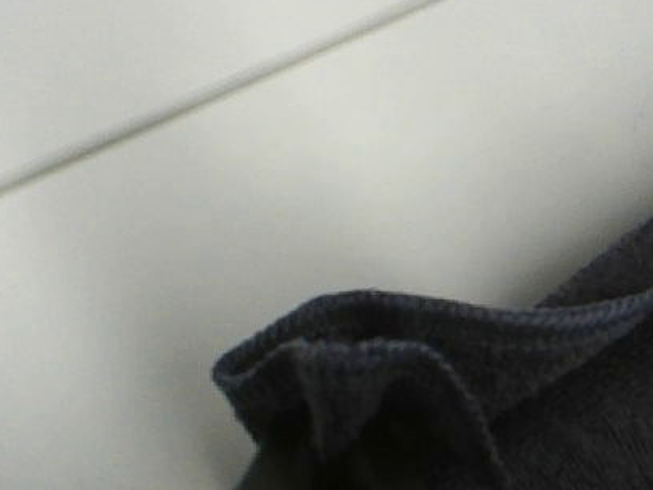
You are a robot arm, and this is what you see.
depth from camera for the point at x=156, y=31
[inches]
Around 9.0 inches
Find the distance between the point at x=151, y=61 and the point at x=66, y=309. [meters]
Around 0.075 meters
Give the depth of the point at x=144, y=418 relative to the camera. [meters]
Around 0.191 meters
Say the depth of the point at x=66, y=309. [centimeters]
Around 19.9 centimeters
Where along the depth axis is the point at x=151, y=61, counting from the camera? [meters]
Around 0.225 meters
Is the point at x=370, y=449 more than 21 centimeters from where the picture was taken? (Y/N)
N
